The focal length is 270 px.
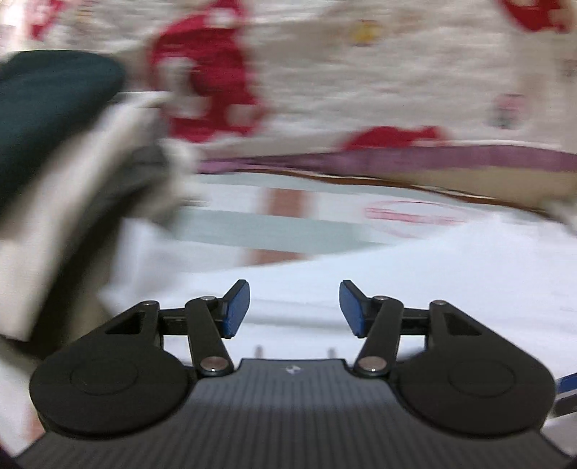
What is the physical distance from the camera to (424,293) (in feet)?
0.898

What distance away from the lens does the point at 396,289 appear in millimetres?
280

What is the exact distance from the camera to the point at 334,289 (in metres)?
0.282

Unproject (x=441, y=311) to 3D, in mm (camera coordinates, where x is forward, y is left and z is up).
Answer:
(85, -56, -33)

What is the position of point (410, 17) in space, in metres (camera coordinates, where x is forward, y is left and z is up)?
(0.270, -0.168, 0.292)

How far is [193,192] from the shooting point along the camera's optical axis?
15.61 inches

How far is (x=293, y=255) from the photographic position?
1.036ft

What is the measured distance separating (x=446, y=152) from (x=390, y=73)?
0.549 ft

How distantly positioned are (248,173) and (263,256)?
0.185m

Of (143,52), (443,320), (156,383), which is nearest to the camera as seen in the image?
(156,383)

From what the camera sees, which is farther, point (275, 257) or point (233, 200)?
point (233, 200)

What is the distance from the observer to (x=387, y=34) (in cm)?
29.4

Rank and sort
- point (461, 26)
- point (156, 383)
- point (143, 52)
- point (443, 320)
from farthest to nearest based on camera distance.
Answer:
point (143, 52) → point (461, 26) → point (443, 320) → point (156, 383)

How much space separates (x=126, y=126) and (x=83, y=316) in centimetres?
18.2

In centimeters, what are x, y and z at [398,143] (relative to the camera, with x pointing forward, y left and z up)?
(39.9, -17.3, 13.0)

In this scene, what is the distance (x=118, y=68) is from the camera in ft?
0.674

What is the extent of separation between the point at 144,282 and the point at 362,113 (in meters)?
0.378

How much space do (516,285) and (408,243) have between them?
0.576 ft

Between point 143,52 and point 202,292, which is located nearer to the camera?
point 202,292

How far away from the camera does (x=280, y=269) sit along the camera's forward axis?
0.981 ft

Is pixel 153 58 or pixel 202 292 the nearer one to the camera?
pixel 202 292

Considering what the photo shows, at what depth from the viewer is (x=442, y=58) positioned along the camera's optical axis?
0.300 meters

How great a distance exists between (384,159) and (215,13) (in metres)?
0.356
